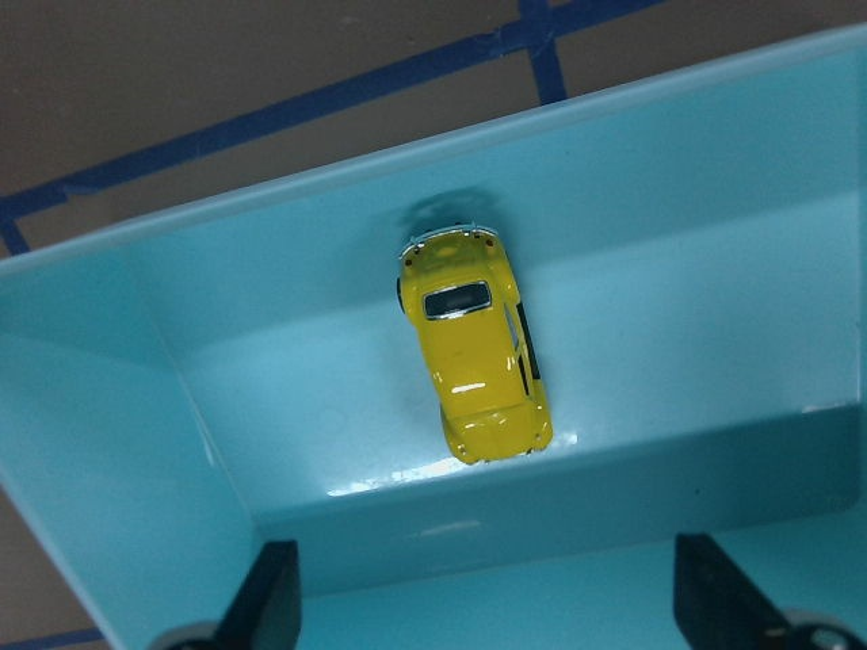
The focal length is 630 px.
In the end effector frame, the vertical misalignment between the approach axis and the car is 0.059 m up.
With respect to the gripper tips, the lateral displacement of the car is 0.004 m to the left.
